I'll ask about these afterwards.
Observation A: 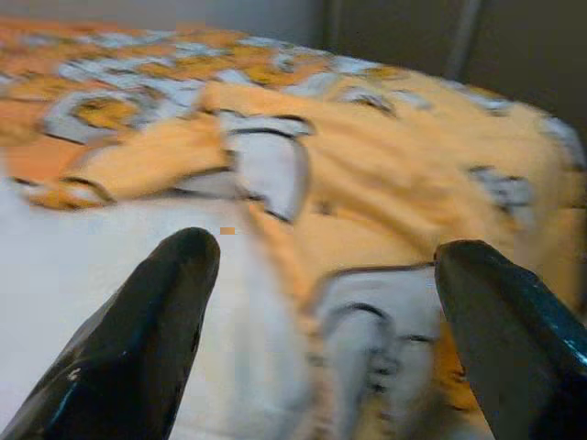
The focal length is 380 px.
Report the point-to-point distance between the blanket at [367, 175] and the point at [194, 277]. It's about 336 millimeters.
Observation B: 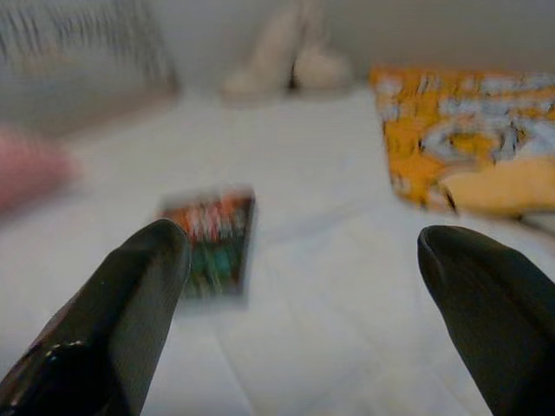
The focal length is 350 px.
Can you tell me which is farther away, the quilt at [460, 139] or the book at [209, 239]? It's the quilt.
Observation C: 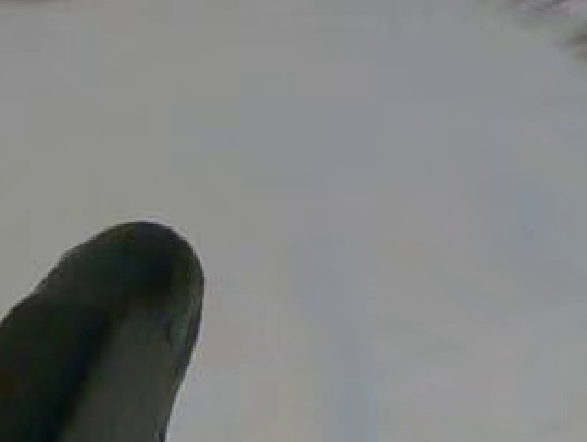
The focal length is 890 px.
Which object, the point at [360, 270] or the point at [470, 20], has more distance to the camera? The point at [470, 20] is more distant.
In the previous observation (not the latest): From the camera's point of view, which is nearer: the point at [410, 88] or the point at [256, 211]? The point at [256, 211].
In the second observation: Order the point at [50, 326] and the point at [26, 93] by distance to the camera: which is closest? The point at [50, 326] is closest.
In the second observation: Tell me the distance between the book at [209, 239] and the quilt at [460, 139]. Roughly 515 millimeters in a straight line.
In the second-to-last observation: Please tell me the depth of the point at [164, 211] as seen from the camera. Its depth is about 532 millimeters.
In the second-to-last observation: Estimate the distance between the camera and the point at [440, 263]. That's 90 millimeters.
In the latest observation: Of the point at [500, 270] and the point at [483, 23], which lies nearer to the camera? Closer: the point at [500, 270]
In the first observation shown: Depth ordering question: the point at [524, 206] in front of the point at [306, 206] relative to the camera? no
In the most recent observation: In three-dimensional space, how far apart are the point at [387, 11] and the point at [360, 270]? approx 414 millimeters
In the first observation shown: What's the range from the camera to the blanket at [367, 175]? Around 401 millimeters.
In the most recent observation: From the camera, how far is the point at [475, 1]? Close to 808 millimeters.
